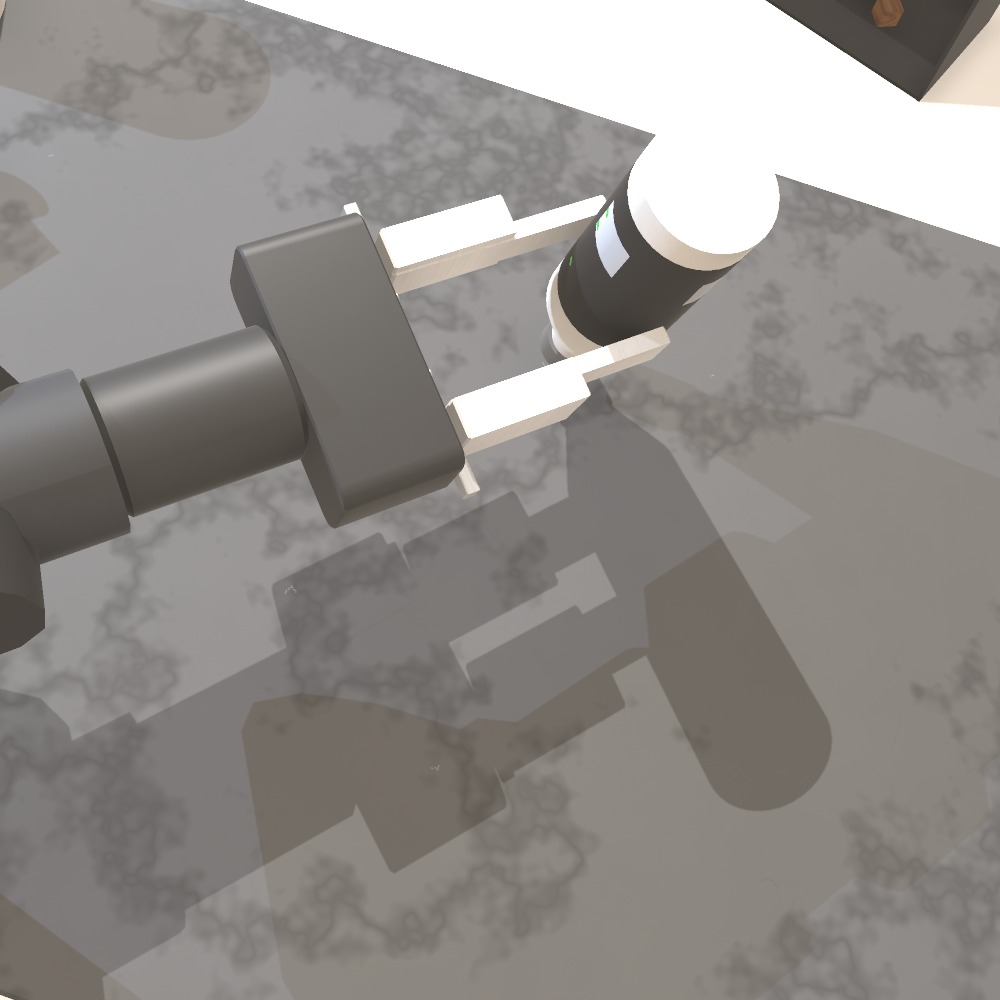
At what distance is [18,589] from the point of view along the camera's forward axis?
43.2 cm

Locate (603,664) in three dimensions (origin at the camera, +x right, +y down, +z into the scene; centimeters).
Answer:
(4.9, 7.7, 59.6)

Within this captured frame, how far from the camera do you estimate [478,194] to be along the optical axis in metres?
0.70

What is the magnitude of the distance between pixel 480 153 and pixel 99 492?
1.124 ft

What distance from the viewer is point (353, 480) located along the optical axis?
1.582ft

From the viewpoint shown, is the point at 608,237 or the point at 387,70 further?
the point at 387,70

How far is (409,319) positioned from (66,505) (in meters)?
0.25

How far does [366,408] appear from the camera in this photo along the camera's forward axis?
491 millimetres

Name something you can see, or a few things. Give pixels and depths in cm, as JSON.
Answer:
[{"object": "bottle", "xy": [661, 237], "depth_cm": 47.7}]

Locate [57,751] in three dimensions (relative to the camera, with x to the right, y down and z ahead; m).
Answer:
(-0.193, 0.110, 0.555)

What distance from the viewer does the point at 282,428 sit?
0.48 meters

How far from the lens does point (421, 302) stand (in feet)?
2.18

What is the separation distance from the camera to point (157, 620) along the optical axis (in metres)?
0.58

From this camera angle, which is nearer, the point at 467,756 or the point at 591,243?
the point at 591,243

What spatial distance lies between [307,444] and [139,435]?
67 mm

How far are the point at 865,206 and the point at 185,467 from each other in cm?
43.7

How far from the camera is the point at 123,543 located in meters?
0.59

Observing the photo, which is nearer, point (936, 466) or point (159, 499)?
point (159, 499)
